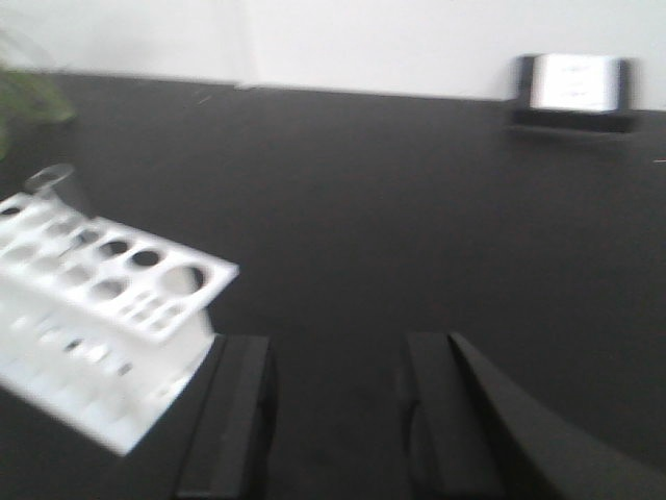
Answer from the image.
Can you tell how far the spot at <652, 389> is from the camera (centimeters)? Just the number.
34.3
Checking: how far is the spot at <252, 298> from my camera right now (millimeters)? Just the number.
441
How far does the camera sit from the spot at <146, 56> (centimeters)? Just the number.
92.5
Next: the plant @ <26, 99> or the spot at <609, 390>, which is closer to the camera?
spot at <609, 390>
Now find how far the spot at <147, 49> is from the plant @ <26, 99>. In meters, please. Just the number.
0.217
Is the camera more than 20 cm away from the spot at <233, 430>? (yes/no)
no
